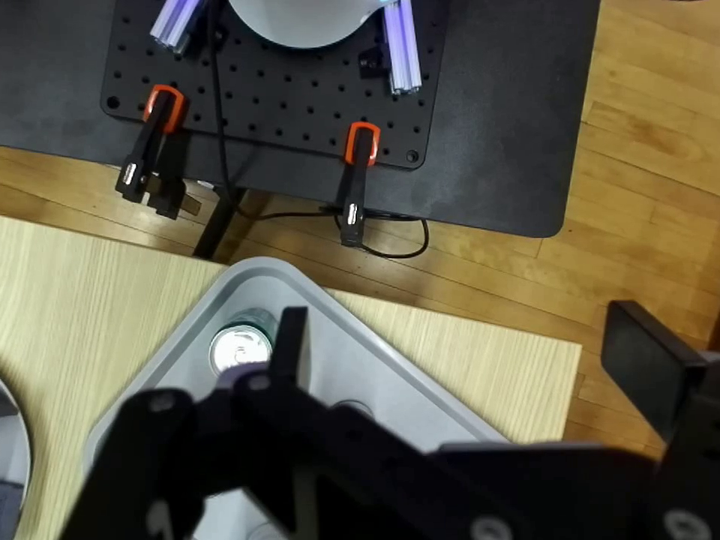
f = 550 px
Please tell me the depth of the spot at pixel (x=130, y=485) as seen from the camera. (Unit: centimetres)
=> The spot at pixel (x=130, y=485) sits about 8.4 centimetres away.
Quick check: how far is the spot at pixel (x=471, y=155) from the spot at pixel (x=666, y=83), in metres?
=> Close to 1.069 metres.
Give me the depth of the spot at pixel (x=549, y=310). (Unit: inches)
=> 52.4 inches, roughly.
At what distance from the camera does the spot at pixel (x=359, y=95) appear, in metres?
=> Estimated at 0.519 metres.
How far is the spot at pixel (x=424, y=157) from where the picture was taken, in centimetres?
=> It's 52.7 centimetres away.
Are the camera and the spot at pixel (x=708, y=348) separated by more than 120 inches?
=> No.
